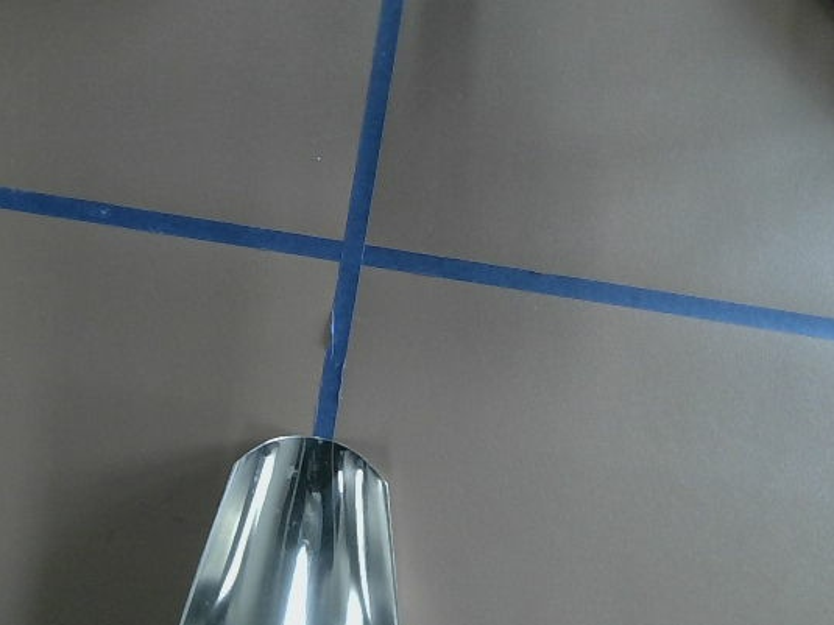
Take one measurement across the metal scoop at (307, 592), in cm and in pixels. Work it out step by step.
Actual size ≈ 9.0 cm
Edge pixels: (190, 592), (395, 592)
Size in pixels = 395 - 190 = 205 px
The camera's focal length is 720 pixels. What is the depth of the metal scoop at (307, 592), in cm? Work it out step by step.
Depth = focal length * actual size / size in pixels = 720 * 9.0 / 205 = 31.6 cm
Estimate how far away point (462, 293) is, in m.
0.342
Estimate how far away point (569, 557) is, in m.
0.345
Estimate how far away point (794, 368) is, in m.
0.345
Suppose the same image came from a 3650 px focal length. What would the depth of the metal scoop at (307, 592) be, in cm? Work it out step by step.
Depth = focal length * actual size / size in pixels = 3650 * 9.0 / 205 = 160.2 cm
